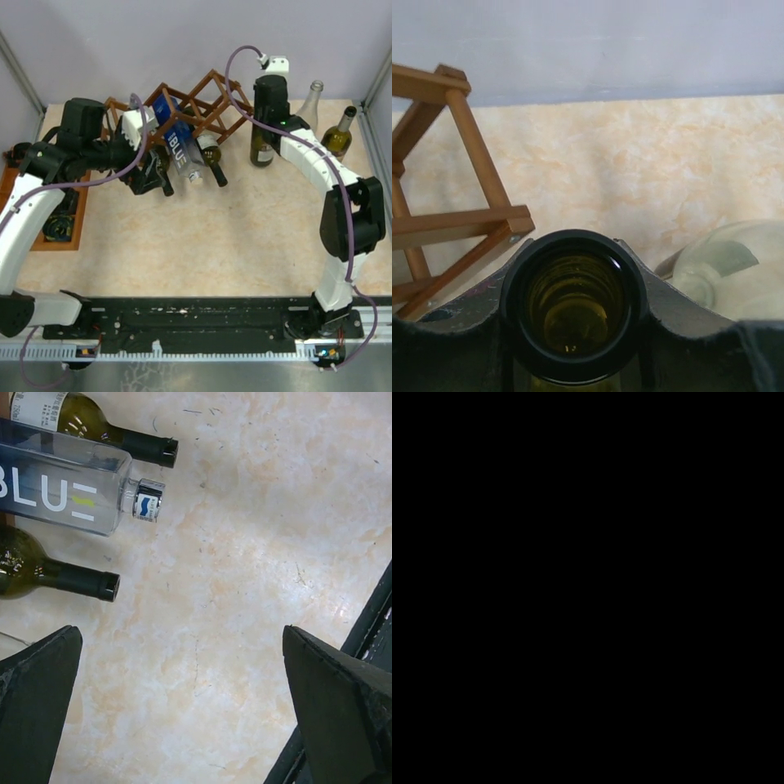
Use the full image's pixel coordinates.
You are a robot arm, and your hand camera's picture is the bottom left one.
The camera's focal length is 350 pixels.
How far from the camera would you say the blue bottle at <32, 478> is in millimetres?
273
Side of the dark green bottle at <24, 567> with respect to the end effector: left or right?
left
what's the forward distance to the dark green bottle at <24, 567> from the fingertips along the tool axis
Give it in millimetres.
150
Which side would I find the blue bottle at <32, 478> on relative to my fingers, left or right?
left
